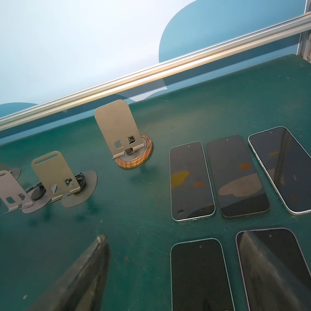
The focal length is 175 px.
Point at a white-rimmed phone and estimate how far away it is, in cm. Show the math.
Pixel: (199, 274)
Endpoints: (171, 276), (227, 274)
Apparent size = √((227 − 171)² + (276 − 274)²) = 56 px
Physical size ≈ 7.0 cm
Depth = focal length × physical size ÷ apparent size = 175 × 7.0 ÷ 56 = 21.9 cm
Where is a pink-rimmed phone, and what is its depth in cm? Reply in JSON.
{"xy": [277, 269], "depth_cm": 6.7}
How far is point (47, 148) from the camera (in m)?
0.541
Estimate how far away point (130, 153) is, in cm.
37.7
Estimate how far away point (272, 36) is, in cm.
44.2
